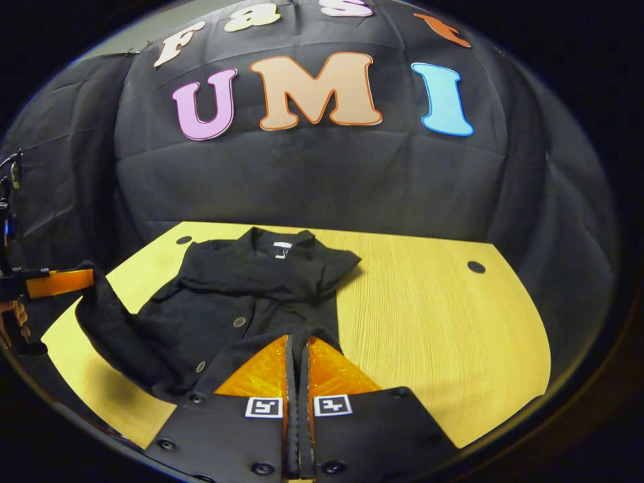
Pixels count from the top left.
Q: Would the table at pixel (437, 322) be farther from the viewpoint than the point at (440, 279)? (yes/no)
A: no
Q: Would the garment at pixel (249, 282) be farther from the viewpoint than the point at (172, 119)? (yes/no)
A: no
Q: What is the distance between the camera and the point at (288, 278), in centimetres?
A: It's 33.4 cm away.
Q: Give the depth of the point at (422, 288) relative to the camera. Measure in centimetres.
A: The depth is 37.6 cm.
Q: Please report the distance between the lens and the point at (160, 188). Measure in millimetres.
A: Around 684 mm.
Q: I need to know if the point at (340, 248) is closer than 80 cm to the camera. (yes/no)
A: yes
